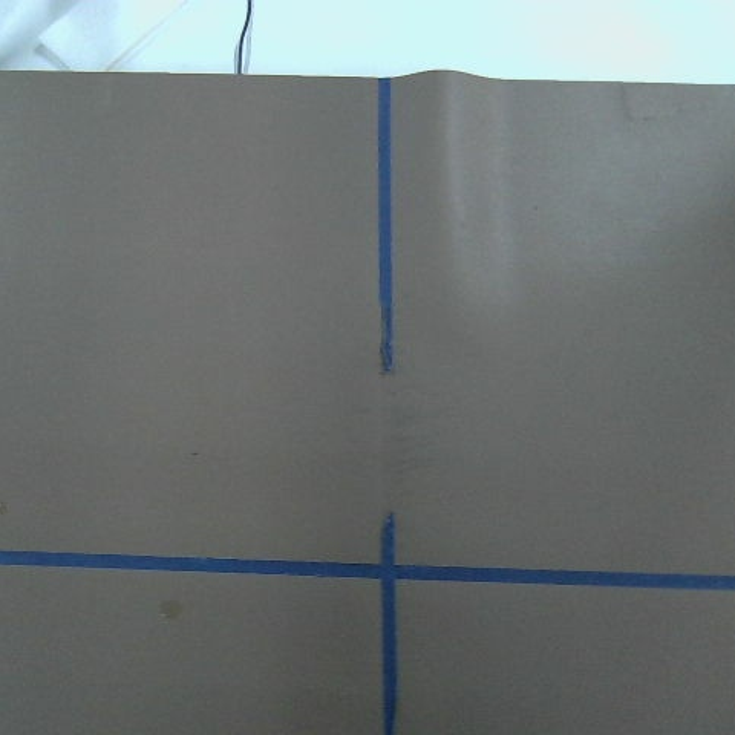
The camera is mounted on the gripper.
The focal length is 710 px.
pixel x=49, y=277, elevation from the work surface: 0.0 in.
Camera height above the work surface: 20.8 in.
